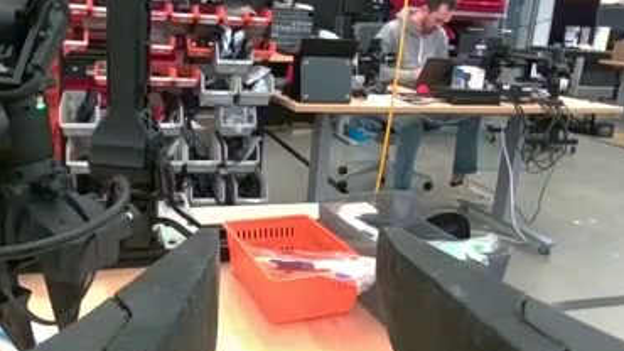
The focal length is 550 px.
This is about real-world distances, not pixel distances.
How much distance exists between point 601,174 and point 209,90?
12.191ft

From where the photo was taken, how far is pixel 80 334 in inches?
2.41

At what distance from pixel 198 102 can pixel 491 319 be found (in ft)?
7.437

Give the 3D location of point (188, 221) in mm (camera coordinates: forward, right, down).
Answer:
(678, -159, 59)

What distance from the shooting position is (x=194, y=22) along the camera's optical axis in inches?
84.57

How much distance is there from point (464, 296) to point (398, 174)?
10.482 feet

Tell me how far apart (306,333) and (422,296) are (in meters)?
0.467

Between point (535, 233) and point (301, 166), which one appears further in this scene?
point (301, 166)

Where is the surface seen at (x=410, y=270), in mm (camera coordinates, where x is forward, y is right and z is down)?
(91, 15, 15)

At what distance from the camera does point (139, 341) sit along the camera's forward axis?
2.37 inches

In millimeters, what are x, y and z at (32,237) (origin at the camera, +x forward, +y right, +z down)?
(352, -191, 42)

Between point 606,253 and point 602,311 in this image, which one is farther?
point 606,253

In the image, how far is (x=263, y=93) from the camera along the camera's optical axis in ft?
7.399

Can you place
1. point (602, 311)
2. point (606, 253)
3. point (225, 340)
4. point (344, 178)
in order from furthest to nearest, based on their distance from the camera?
point (344, 178) → point (606, 253) → point (602, 311) → point (225, 340)

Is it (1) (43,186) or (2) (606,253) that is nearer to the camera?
(1) (43,186)

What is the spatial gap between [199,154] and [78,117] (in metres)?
0.567

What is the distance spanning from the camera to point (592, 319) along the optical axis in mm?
2403

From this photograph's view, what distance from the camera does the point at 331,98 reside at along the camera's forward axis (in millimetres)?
2354

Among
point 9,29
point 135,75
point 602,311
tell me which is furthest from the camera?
point 602,311

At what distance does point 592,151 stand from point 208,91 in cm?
446.2

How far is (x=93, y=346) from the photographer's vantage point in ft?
0.192

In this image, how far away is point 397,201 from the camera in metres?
0.720

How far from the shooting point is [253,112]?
2308 mm
